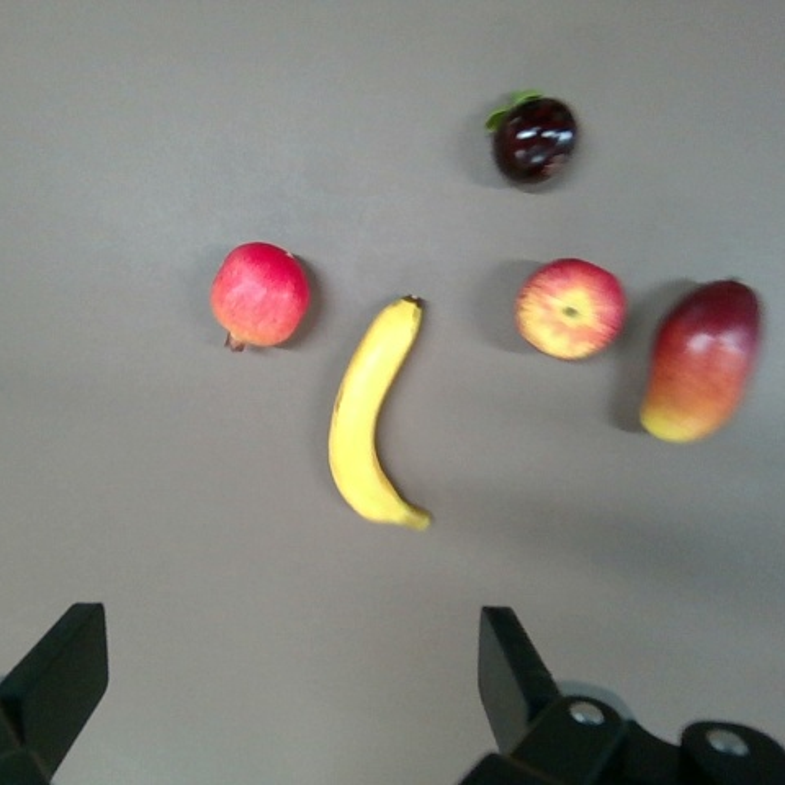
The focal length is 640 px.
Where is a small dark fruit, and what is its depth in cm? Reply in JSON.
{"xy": [535, 131], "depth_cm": 44.1}
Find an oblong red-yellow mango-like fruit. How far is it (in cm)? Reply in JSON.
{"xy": [707, 342], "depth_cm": 43.3}
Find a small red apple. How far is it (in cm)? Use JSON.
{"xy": [573, 301], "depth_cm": 43.8}
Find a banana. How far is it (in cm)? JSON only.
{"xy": [380, 355], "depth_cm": 49.2}
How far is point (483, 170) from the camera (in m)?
0.497
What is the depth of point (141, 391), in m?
0.569
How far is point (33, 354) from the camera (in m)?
0.581
